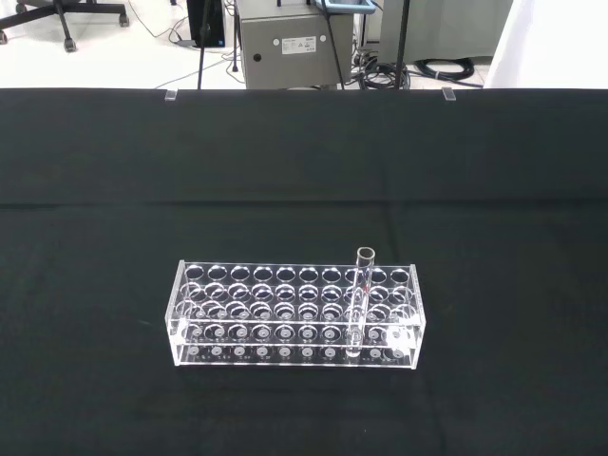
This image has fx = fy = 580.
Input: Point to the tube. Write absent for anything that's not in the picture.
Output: (360, 300)
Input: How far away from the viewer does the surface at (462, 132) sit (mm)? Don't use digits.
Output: nine hundred seventy-four millimetres
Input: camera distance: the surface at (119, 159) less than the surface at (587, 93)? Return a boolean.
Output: true
